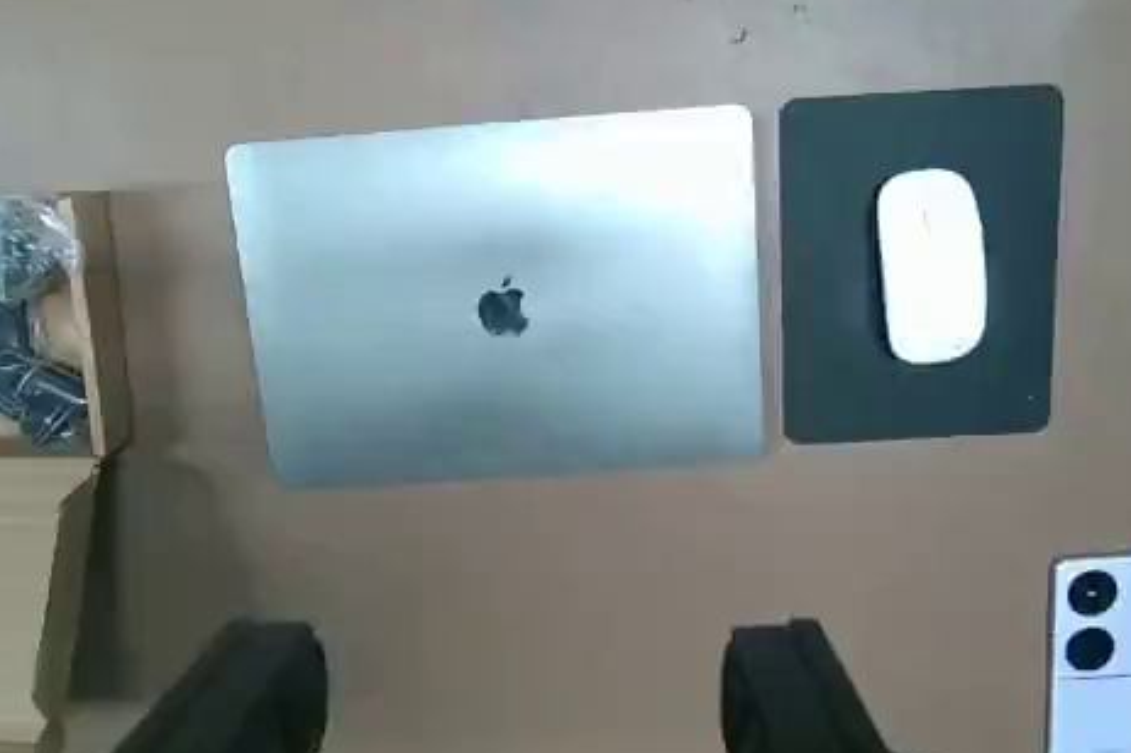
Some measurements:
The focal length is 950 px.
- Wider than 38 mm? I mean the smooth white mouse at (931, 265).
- Yes
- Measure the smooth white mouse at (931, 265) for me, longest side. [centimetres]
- It comes to about 11.2 cm.
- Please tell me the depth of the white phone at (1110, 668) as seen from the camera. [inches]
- It's about 24.1 in away.
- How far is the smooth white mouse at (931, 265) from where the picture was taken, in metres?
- Depth: 0.538 m.
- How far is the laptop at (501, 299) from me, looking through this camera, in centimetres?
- Looks like 56.6 cm.
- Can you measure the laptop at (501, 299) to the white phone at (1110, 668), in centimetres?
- I'd say 46.1 cm.
